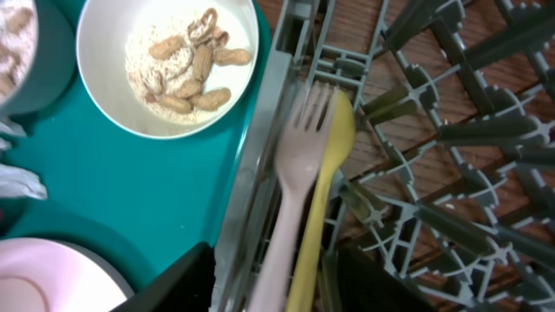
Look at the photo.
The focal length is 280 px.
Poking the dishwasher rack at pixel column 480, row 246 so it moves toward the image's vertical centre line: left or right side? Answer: right
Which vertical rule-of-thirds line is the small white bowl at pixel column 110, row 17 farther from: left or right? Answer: right
